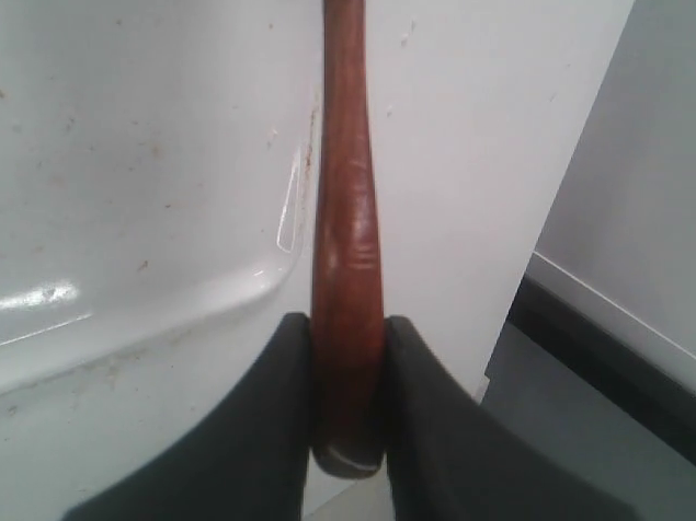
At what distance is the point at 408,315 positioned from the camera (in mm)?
456

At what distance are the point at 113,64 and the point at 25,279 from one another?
0.096 meters

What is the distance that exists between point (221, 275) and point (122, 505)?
0.801ft

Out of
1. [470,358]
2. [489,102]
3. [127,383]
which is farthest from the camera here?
[470,358]

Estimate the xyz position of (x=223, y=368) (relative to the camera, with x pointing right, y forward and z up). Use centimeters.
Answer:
(-7.7, 33.6, -6.6)

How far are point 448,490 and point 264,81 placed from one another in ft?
0.745

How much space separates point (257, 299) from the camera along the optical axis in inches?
12.82

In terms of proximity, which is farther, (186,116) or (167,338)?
(167,338)

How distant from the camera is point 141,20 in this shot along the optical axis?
8.08 inches

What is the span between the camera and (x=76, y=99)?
8.04 inches

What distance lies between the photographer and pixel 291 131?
0.279 meters

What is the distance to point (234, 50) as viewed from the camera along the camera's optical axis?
23.6 cm

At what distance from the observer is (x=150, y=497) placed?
0.061 metres

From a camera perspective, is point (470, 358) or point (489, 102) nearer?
point (489, 102)

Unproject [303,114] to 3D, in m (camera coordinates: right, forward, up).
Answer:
(-0.023, 0.278, 0.076)

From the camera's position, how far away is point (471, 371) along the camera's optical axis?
607mm

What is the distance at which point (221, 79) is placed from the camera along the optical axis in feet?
0.783

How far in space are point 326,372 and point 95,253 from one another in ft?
0.607

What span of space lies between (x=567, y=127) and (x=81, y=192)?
403mm

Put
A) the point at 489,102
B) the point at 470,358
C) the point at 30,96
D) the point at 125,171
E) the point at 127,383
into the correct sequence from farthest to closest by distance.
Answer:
the point at 470,358 → the point at 489,102 → the point at 127,383 → the point at 125,171 → the point at 30,96

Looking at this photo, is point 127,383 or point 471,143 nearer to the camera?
point 127,383

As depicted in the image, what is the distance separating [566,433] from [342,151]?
830 mm

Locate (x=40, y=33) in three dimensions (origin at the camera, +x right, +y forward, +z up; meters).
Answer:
(-0.107, 0.186, 0.079)
